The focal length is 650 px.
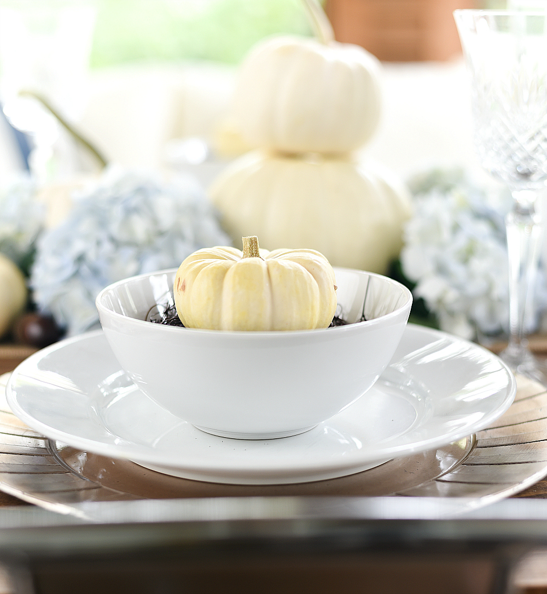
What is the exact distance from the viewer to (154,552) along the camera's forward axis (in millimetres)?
201

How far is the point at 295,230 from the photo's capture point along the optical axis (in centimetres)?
82

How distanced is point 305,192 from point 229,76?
1.53 metres

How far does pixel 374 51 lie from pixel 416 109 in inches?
56.0

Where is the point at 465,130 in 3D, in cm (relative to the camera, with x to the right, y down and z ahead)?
(60, -52, 205)

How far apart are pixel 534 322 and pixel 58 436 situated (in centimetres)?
59

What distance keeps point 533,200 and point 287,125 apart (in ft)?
1.12

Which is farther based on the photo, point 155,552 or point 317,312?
point 317,312

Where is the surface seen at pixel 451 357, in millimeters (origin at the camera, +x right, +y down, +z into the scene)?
(128, 44, 469)

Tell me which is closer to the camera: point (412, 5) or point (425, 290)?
point (425, 290)

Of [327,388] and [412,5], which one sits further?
[412,5]

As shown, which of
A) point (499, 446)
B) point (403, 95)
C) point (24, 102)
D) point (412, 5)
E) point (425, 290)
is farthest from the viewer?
point (412, 5)

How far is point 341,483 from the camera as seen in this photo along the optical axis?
33 cm

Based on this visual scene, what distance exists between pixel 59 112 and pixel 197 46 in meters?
3.04

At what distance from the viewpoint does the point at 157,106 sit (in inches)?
83.3

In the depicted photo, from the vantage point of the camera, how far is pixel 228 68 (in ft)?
9.55

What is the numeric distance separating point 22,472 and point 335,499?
0.17m

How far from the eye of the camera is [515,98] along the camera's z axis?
1.86 ft

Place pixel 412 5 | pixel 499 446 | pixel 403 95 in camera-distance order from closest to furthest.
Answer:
pixel 499 446 → pixel 403 95 → pixel 412 5

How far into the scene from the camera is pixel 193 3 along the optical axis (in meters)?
3.67

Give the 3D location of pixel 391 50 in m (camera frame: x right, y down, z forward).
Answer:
(0.60, -1.26, 3.33)

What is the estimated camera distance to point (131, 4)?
3.69 m

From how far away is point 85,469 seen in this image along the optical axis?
0.35 m
